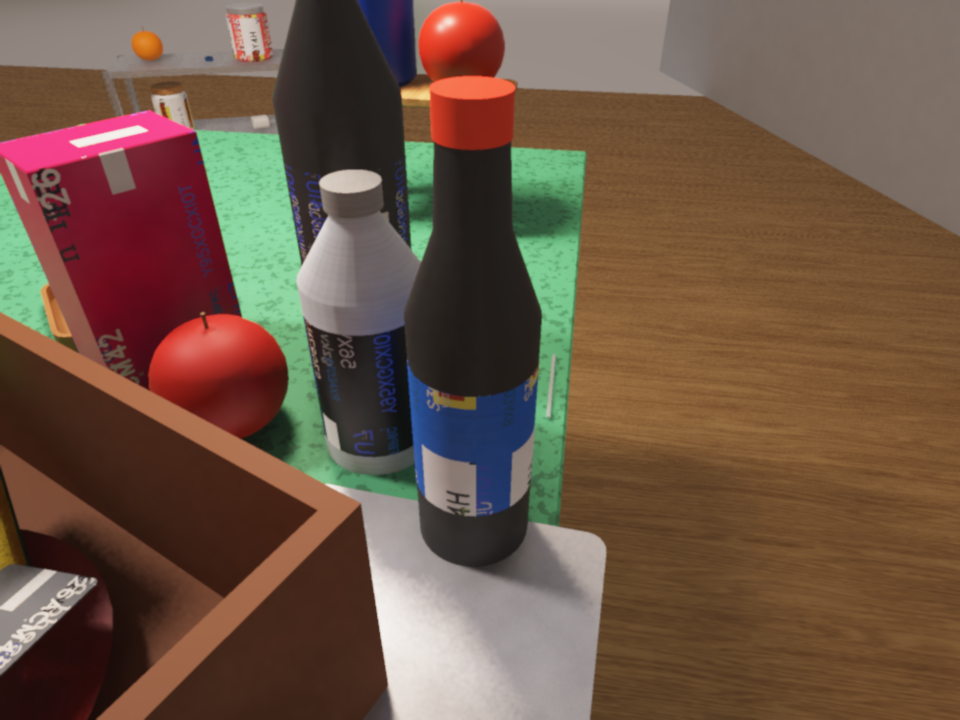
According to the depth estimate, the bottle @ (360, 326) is 13 in from the camera.
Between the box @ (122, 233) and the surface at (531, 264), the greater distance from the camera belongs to the surface at (531, 264).
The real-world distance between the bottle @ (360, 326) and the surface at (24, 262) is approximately 18 in.
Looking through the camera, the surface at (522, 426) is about 12 in away.
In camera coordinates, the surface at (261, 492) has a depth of 9 in.
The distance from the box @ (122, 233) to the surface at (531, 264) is 13 in.
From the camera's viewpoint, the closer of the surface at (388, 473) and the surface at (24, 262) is the surface at (388, 473).
